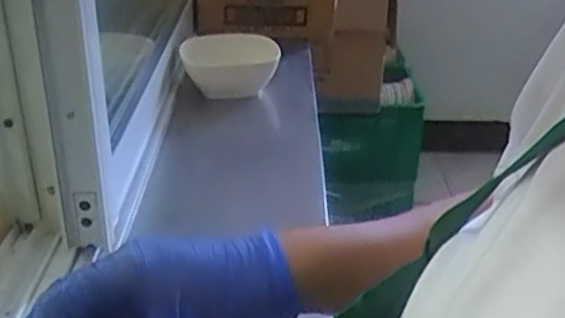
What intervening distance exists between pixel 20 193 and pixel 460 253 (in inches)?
17.21

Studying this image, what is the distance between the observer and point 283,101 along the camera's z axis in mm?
1023

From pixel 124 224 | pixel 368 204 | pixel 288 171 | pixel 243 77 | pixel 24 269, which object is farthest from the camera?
pixel 368 204

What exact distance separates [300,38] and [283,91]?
197 mm

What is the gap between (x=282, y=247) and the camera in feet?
1.209

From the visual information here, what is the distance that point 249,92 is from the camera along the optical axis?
940 mm

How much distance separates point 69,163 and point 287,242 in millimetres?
256

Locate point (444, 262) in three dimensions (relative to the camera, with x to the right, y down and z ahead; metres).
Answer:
(0.063, 0.040, 0.272)

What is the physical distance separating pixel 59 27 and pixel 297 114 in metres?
0.542

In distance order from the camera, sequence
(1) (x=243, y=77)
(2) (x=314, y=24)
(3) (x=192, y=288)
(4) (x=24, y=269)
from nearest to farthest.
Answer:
(3) (x=192, y=288), (4) (x=24, y=269), (1) (x=243, y=77), (2) (x=314, y=24)

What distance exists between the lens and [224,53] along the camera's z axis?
957 millimetres

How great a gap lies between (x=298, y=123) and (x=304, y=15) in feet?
0.753

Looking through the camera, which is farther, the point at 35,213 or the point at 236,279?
the point at 35,213

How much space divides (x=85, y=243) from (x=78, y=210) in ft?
0.110

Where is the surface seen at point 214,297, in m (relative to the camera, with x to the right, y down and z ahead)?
(-0.034, 0.069, 0.343)

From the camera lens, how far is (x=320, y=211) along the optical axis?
1.181 m

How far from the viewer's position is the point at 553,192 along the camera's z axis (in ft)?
0.762

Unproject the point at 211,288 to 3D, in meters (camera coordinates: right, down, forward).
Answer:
(-0.035, 0.065, 0.345)

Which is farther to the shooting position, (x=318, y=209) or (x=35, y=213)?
(x=318, y=209)

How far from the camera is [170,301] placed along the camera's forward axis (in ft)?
1.108

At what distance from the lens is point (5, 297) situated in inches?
20.42

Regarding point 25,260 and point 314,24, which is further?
point 314,24

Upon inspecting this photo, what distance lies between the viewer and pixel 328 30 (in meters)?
1.225
